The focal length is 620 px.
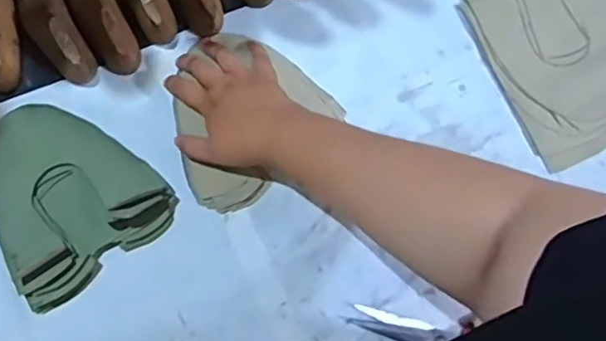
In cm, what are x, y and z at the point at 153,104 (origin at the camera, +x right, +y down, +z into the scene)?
(-15.9, -7.0, 64.7)

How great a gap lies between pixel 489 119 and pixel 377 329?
0.825 feet

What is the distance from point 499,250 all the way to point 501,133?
0.26 meters

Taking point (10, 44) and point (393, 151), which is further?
point (10, 44)

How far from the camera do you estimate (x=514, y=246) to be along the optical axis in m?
0.45

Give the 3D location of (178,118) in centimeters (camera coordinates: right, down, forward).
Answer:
(-13.2, -5.5, 64.8)

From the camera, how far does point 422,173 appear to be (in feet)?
1.61

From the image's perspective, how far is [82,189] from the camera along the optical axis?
1.980 feet

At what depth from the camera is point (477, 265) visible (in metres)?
0.47

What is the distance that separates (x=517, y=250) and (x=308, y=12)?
1.198ft

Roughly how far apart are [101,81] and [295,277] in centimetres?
29.5

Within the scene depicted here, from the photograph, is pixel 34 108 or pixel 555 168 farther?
pixel 555 168

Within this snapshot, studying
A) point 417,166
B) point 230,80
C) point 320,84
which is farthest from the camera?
point 320,84

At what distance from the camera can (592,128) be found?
27.94 inches

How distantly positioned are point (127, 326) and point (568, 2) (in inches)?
23.26

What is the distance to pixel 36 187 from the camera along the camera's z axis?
1.946ft

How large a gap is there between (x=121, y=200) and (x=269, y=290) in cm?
17.4

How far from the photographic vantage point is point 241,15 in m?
0.69

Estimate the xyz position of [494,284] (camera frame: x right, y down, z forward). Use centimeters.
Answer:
(13.0, 7.8, 46.7)

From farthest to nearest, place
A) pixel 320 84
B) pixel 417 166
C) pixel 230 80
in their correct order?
pixel 320 84
pixel 230 80
pixel 417 166

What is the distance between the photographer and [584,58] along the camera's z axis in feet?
2.37

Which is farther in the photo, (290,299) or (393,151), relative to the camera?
(290,299)

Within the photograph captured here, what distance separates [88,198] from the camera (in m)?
0.60
